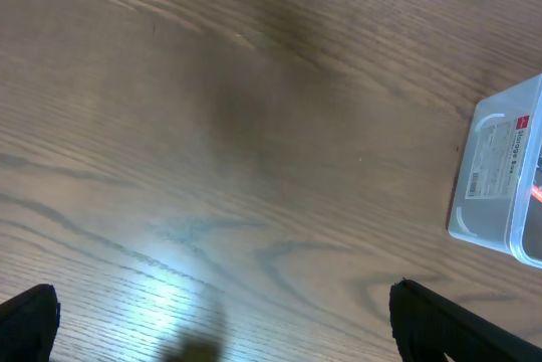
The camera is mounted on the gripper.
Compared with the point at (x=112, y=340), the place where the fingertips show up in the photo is higher.
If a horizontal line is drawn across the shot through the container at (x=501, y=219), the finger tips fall below it.
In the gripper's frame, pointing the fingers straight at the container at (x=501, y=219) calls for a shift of 9.3 inches to the right and 3.3 inches down.
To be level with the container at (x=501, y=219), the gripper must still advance 6.7 inches.
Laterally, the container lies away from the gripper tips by 9.3 inches to the right.
